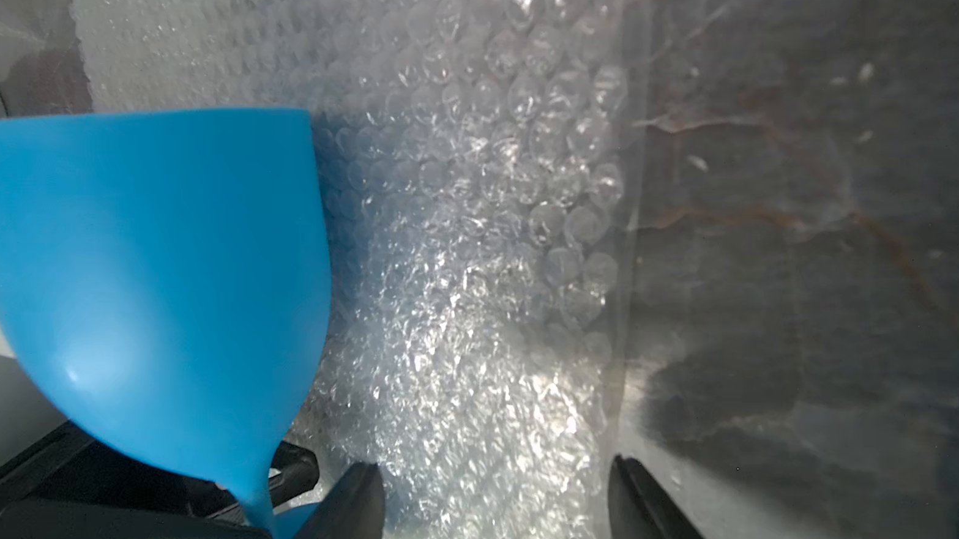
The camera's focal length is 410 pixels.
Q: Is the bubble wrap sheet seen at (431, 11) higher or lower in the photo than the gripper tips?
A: higher
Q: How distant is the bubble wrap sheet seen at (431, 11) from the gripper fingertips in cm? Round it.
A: 11 centimetres
